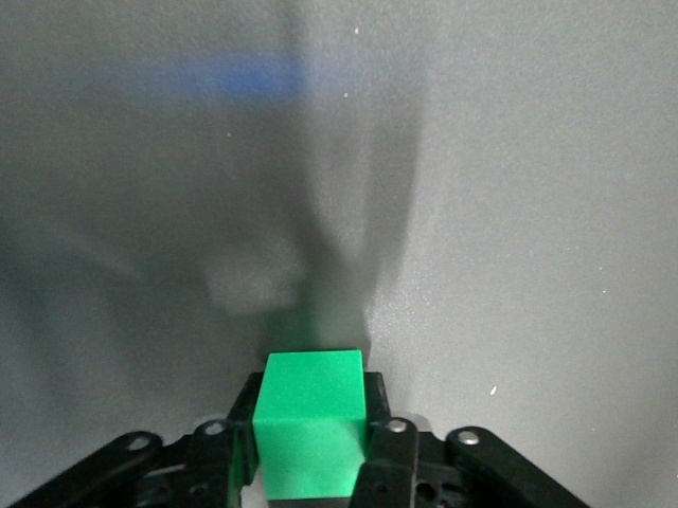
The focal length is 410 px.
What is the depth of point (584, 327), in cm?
17.3
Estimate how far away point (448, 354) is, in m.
0.170
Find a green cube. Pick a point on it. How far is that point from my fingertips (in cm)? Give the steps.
Where the fingertips would meet: at (316, 413), depth ≈ 16.4 cm
Green cube: at (310, 424), depth ≈ 12.5 cm
Forward = object depth - fingertip depth = 12.5 - 16.4 = -3.9 cm
Right of the fingertips ≈ 0.1 cm
Down from the fingertips ≈ -1.1 cm
Total distance = √(forward² + right² + down²) = √((-3.9)² + 0.1² + (-1.1)²) = 4.1 cm
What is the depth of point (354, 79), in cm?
11.3
